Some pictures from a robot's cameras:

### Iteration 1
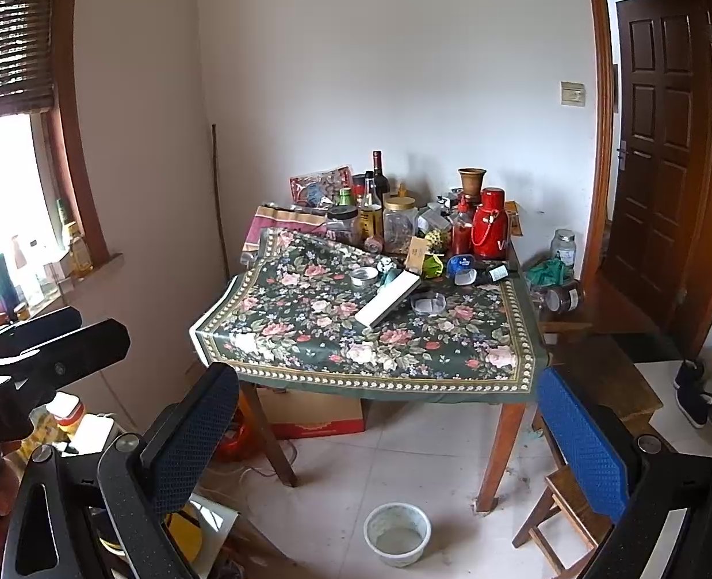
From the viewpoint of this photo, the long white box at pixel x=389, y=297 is 74 centimeters away.

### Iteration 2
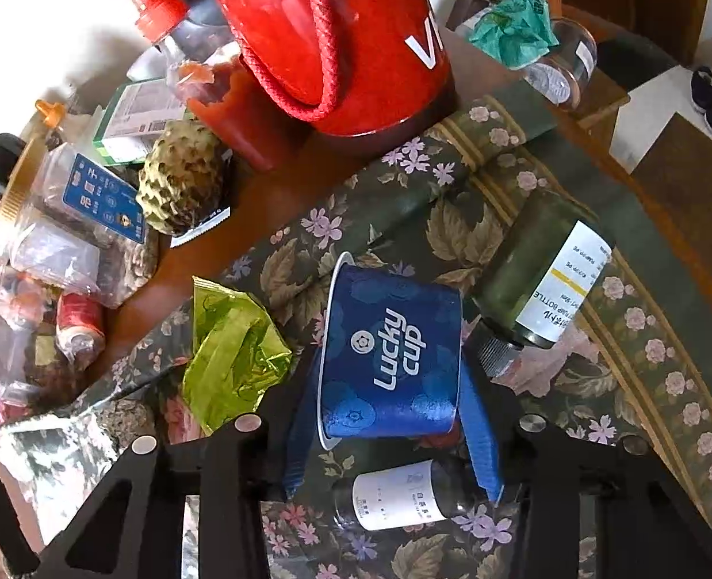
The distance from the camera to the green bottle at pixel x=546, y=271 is 10 centimeters.
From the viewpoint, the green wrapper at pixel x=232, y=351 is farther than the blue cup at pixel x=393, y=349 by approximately 7 centimeters.
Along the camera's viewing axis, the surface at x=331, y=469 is 16 centimeters out.
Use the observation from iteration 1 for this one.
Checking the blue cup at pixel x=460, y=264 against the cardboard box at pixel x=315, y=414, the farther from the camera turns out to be the cardboard box.
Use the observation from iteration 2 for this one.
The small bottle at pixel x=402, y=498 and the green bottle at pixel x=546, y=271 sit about 10 centimeters from each other.
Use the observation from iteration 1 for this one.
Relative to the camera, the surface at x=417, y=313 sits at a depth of 74 centimeters.
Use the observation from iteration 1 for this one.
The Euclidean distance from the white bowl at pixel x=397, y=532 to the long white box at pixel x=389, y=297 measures 77 centimeters.
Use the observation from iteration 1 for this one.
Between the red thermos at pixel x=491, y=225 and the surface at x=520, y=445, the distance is 85 centimeters.
